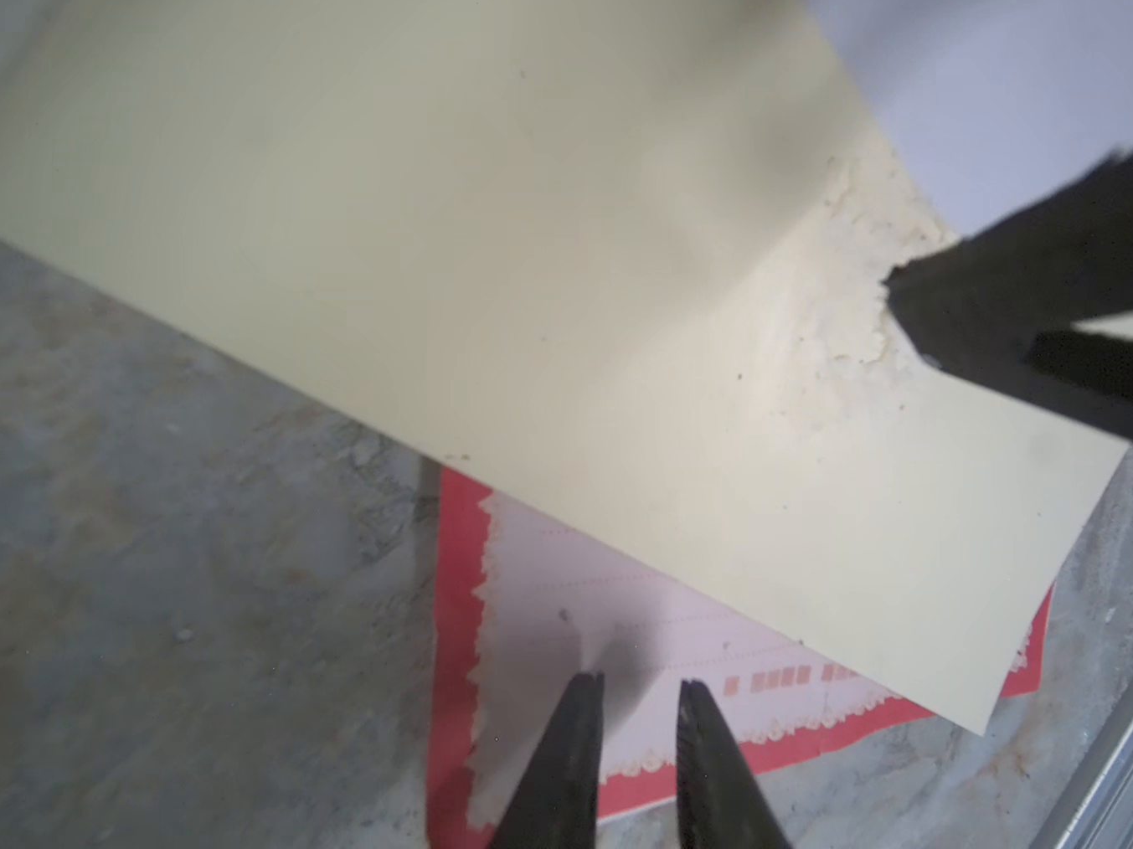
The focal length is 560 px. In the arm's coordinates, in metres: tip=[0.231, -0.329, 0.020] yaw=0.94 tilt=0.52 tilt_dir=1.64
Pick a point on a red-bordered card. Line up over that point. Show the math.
Red-bordered card: pixel (628, 629)
Going straight down, the gripper lands at: (613, 667)
Offset right in the picture ~ 0.003 m
Offset up in the picture ~ 0.007 m
Picture right, in the arm's axes = (cos(yaw), sin(yaw)) = (cos(0.94), sin(0.94)) = (0.590, 0.808)
Picture up, in the arm's axes = (-sin(yaw), cos(yaw)) = (-0.808, 0.590)
Move = offset right * picture right + offset up * picture up = 0.003 * (0.590, 0.808) + 0.007 * (-0.808, 0.590) = (-0.004, 0.007) m
Goal = tip + move = (0.231, -0.329) + (-0.004, 0.007) = (0.227, -0.322) m
Distance to move = sqrt((-0.004)**2 + 0.007**2) = 0.008 m
Lined up to begin with (within 0.02 m)? 0.008 < 0.02, so yes
